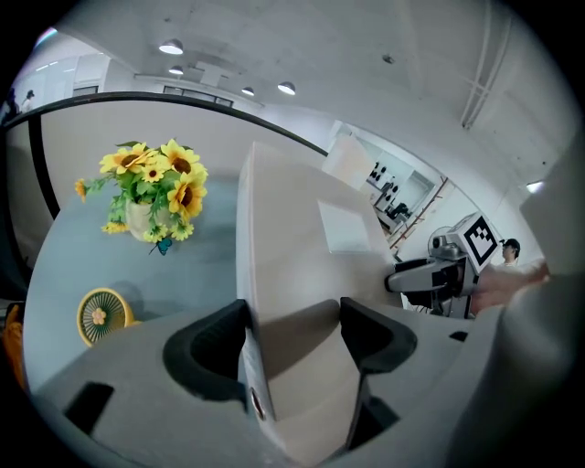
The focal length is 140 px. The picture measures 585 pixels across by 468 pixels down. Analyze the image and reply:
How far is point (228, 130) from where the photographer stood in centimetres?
40.2

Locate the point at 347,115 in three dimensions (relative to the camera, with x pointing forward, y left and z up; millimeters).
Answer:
(2933, -1545, 3164)

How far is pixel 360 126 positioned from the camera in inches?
109.56

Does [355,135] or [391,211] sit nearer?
[355,135]

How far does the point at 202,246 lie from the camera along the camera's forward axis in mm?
252

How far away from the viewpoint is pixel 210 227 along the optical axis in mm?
299

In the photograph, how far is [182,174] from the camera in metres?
0.16

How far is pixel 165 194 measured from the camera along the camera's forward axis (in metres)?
0.15

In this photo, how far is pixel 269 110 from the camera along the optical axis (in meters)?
5.38

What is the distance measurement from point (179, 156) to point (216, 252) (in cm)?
19.5

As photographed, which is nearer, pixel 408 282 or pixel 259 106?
pixel 408 282

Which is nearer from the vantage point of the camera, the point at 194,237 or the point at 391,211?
the point at 194,237

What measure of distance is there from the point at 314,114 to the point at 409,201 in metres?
5.09

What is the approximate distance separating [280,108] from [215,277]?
7299 millimetres

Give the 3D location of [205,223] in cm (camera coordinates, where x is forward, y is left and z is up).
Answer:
(29.8, 20.6, 1.9)

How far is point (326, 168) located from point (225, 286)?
407 millimetres

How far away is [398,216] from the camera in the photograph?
5410 mm
